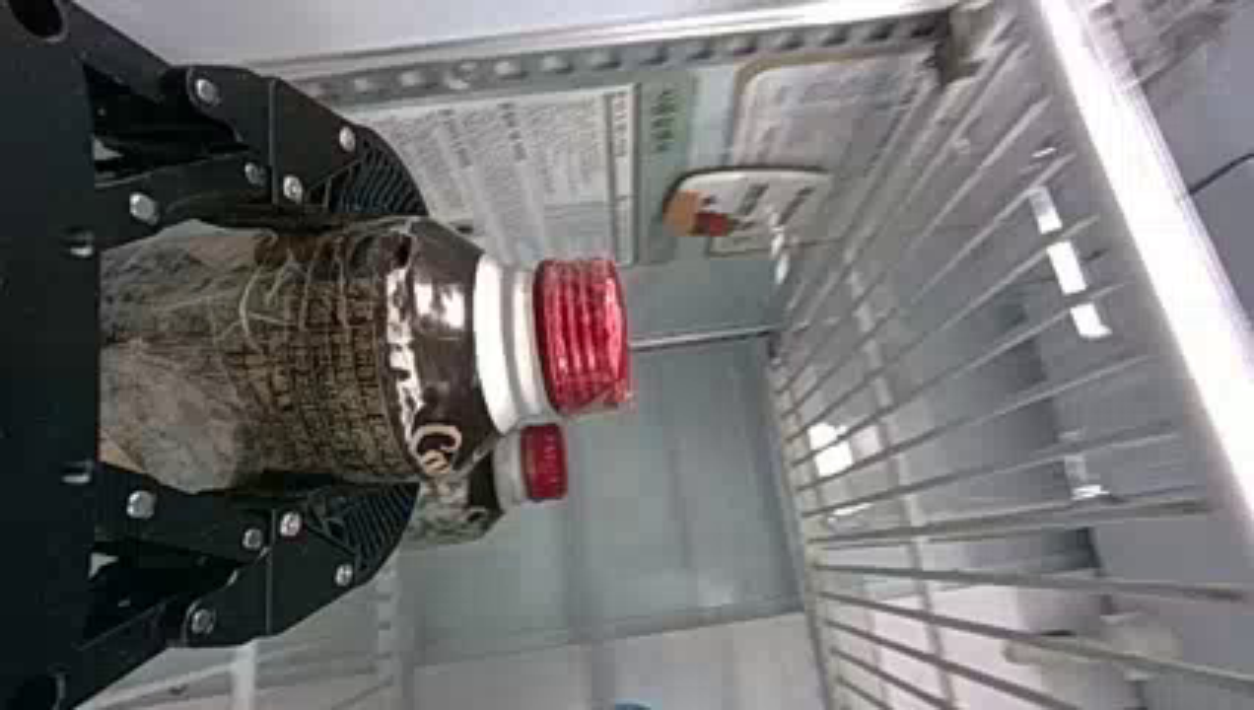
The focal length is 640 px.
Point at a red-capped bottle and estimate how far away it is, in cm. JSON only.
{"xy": [347, 350], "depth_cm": 12.5}
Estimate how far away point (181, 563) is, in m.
0.107
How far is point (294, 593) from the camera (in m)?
0.122
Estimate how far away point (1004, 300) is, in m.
0.467
